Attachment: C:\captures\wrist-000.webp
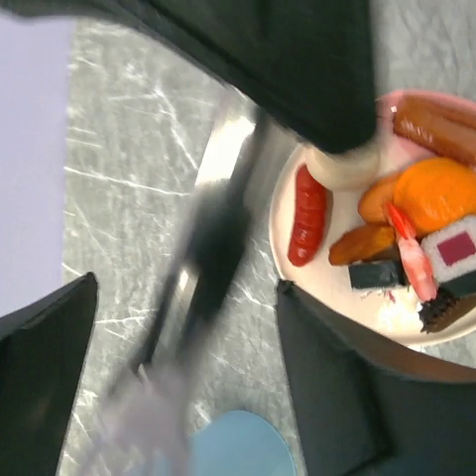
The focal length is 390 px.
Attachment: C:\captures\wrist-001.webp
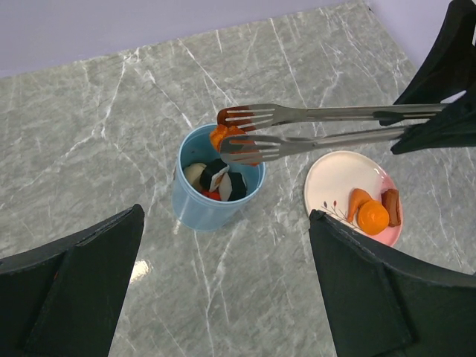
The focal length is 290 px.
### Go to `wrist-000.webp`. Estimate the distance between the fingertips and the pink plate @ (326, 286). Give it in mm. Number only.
237

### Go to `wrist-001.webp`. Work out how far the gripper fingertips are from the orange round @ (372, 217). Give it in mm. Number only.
441

